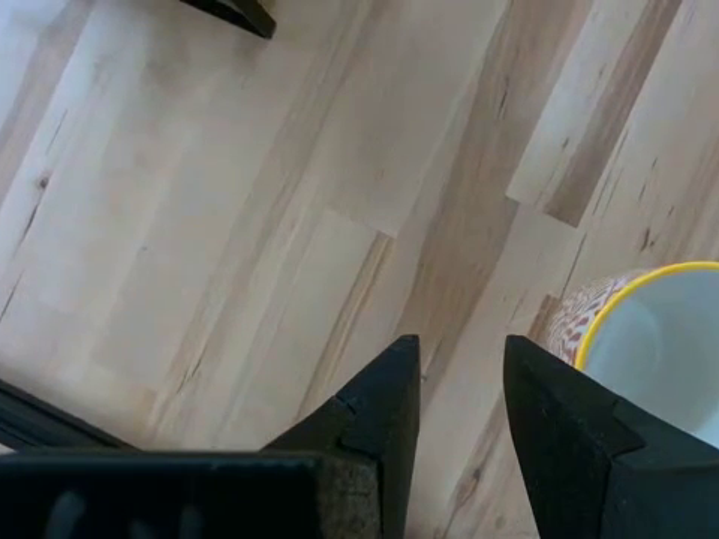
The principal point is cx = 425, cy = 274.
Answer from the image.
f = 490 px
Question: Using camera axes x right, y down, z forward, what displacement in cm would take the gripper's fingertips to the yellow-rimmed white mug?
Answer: (13.3, 1.4, 15.3)

